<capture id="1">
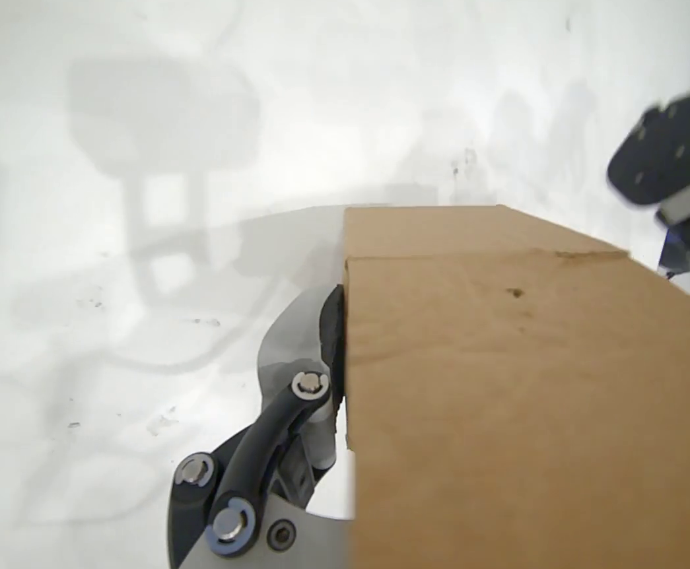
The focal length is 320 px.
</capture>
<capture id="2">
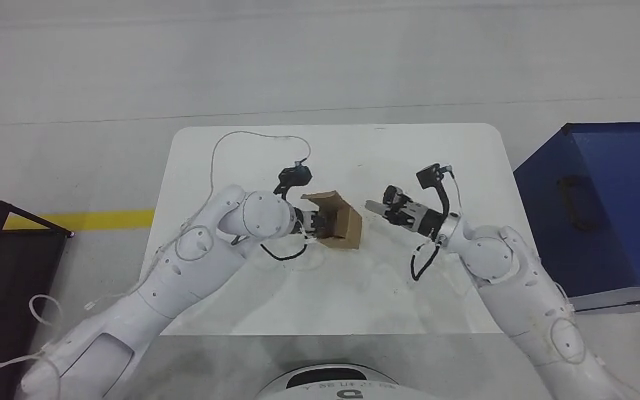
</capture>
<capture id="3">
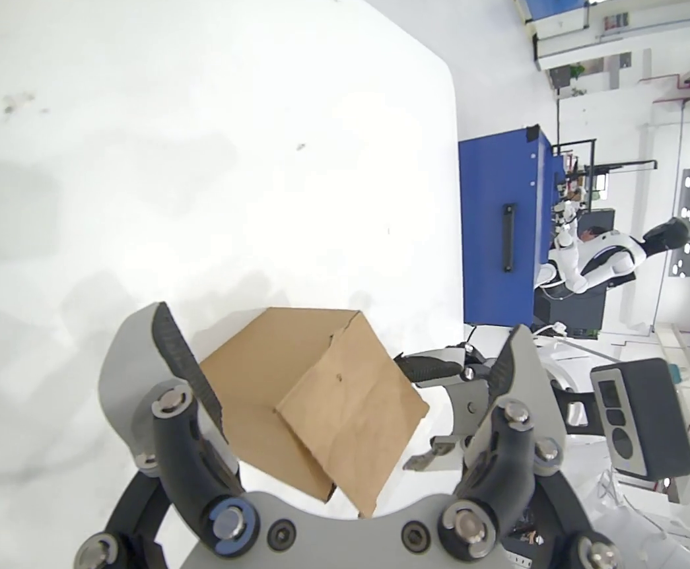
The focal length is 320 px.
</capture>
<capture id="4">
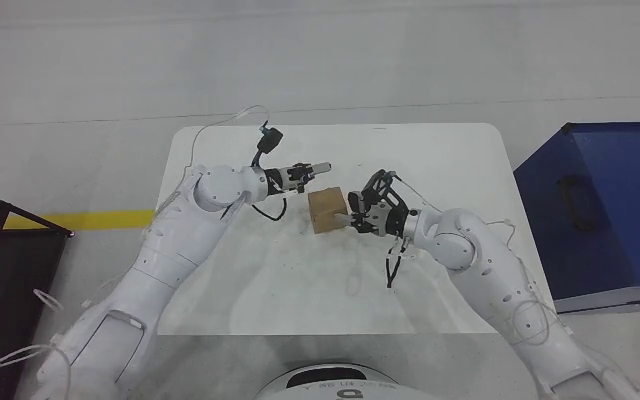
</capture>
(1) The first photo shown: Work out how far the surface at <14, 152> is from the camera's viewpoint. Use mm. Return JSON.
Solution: {"result_mm": 114}
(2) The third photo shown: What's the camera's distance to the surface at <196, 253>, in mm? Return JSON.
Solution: {"result_mm": 192}
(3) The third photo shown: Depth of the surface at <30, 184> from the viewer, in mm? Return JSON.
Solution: {"result_mm": 130}
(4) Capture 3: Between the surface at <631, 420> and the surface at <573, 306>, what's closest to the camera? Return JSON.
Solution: {"result": "surface at <631, 420>"}
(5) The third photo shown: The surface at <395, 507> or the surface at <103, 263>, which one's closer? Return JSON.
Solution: {"result": "surface at <103, 263>"}
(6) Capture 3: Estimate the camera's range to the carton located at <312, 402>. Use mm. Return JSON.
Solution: {"result_mm": 147}
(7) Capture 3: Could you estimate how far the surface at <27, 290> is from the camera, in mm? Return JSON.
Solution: {"result_mm": 128}
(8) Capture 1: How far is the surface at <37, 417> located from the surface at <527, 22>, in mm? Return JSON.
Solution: {"result_mm": 361}
